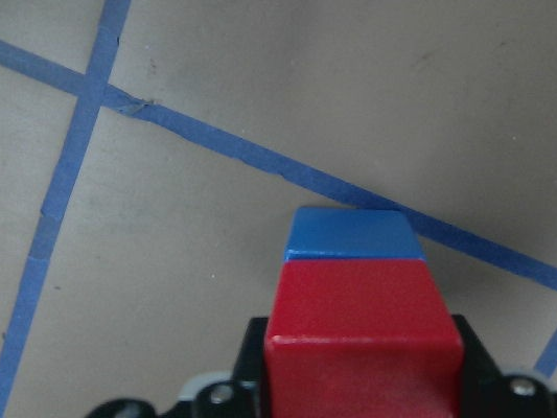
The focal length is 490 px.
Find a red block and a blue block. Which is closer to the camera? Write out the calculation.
Red block: pixel (363, 342), depth ≈ 12.2 cm
Blue block: pixel (323, 234), depth ≈ 18.1 cm
Comparison: 12.2 < 18.1
Closer to the camera: red block
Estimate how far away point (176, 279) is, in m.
0.22
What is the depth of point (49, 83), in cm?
20.3
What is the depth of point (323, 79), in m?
0.20
